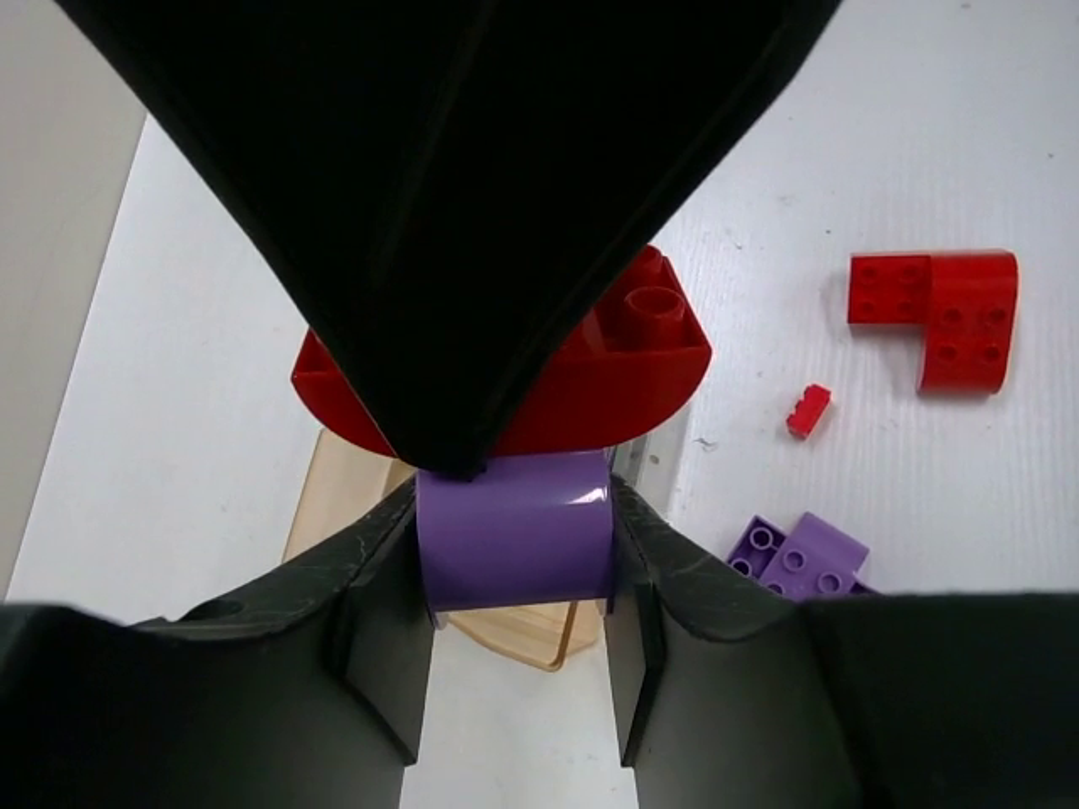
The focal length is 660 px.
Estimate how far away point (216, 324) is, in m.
0.48
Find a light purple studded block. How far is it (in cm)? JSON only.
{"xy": [818, 560], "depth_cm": 27.3}
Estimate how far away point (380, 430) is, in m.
0.10
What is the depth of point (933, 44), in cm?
34.2
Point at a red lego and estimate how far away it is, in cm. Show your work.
Pixel: (815, 400)
Edges: (793, 435), (822, 388)
Apparent size = √((822 - 793)² + (435 - 388)²) = 55 px
Actual size ≈ 2.6 cm
Depth = focal length · actual size / apparent size = 660 · 2.6 / 55 = 31.2 cm
